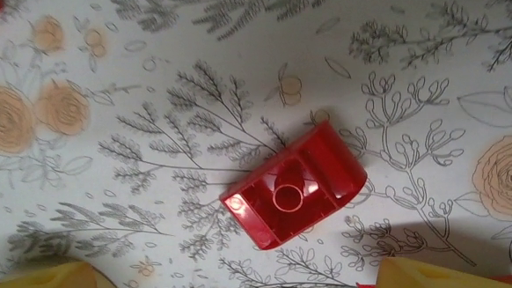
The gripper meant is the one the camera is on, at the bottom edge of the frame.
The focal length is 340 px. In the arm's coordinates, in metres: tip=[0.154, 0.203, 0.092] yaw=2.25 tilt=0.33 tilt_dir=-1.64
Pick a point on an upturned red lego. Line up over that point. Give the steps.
Upturned red lego: pixel (294, 187)
Spot straight below the gripper: (267, 200)
Offset right in the image ~ 0.011 m
Offset up in the image ~ 0.008 m
Image right, in the arm's axes = (cos(yaw), sin(yaw)) = (cos(2.25), sin(2.25)) = (-0.628, 0.778)
Image up, in the arm's axes = (-sin(yaw), cos(yaw)) = (-0.778, -0.628)
Move = offset right * image right + offset up * image up = 0.011 * (-0.628, 0.778) + 0.008 * (-0.778, -0.628) = (-0.013, 0.004) m
Target = tip + move = (0.154, 0.203) + (-0.013, 0.004) = (0.141, 0.207) m
Length of the move = sqrt((-0.013)**2 + 0.004**2) = 0.014 m
Lined up already (within 0.02 m)? 0.014 < 0.02, so yes
